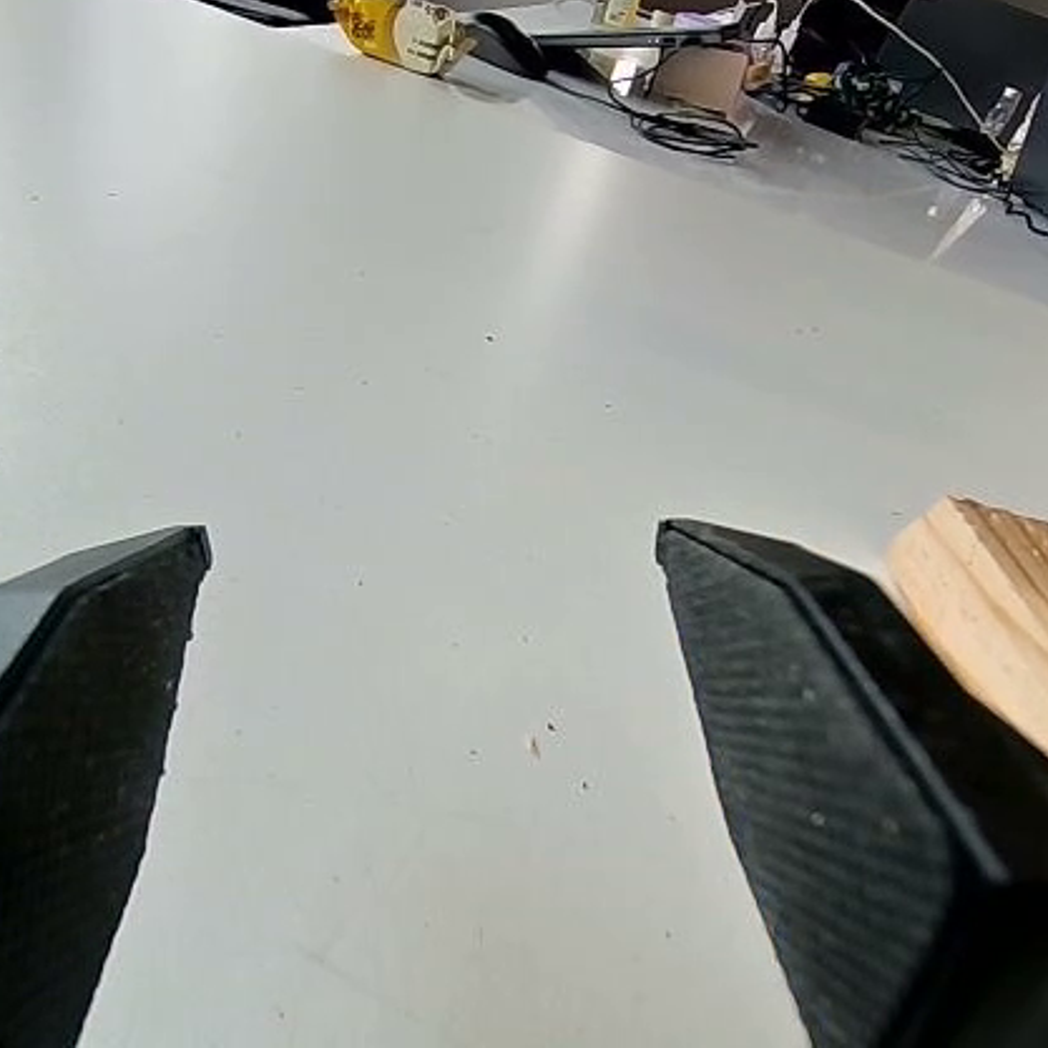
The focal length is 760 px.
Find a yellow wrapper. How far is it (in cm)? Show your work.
Position in the image: (410, 31)
Endpoints: (329, 6), (465, 51)
Size in pixels = √((465 - 329)² + (51 - 6)²) = 143 px
Physical size ≈ 10.6 cm
Depth = focal length · physical size / size in pixels = 760 · 10.6 / 143 = 56.3 cm
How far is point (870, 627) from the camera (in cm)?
6.5
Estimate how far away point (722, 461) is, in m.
0.233
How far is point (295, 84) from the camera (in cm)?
45.8
